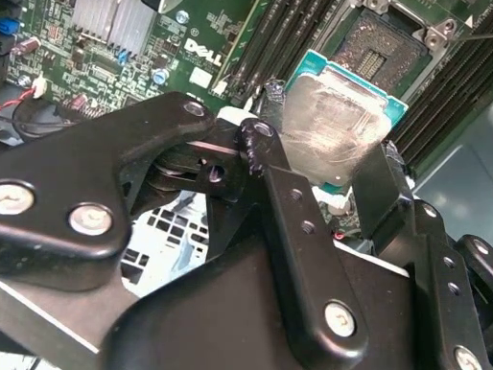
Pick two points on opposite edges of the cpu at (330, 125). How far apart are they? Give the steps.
Real size ≈ 4.0 cm
Endpoints: (283, 96), (369, 149)
Size in the image = √((369 − 283)² + (149 − 96)²) = 101 px
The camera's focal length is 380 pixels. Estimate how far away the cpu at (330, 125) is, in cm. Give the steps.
Depth = focal length × real size / size in the image = 380 × 4.0 / 101 = 15.0 cm
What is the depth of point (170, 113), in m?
0.097
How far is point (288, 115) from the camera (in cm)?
14.2
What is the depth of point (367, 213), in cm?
13.6
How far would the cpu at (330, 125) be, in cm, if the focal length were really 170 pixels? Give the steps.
Depth = focal length × real size / size in the image = 170 × 4.0 / 101 = 6.7 cm
